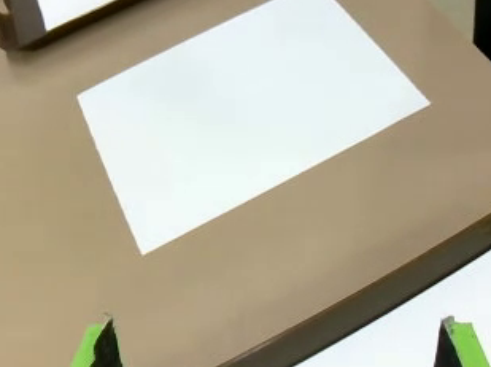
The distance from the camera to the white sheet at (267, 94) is 22 inches.
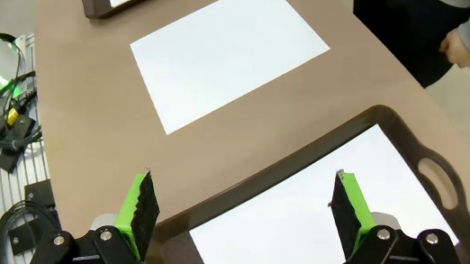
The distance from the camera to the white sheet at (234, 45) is 22 inches.
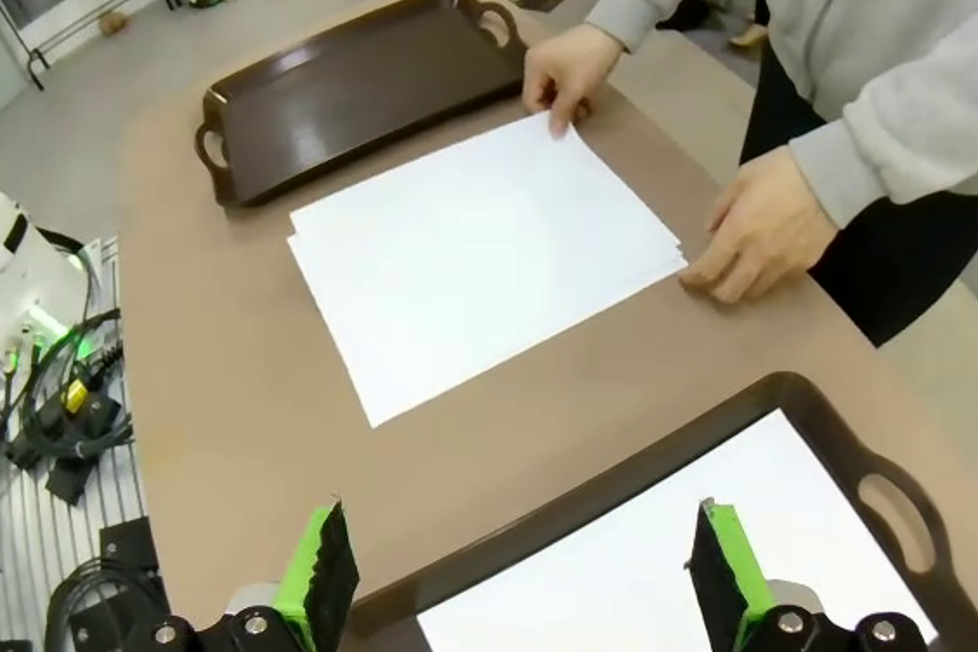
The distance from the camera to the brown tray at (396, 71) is 28 inches.
